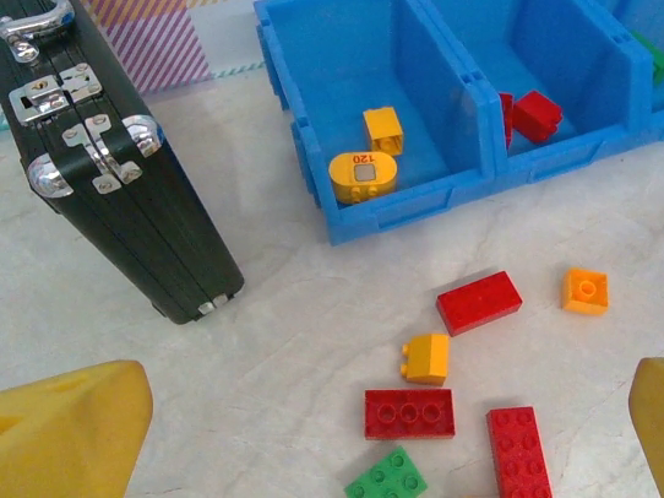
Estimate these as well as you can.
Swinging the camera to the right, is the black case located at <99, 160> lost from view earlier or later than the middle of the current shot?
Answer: earlier
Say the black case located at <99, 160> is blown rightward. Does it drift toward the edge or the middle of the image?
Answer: the middle
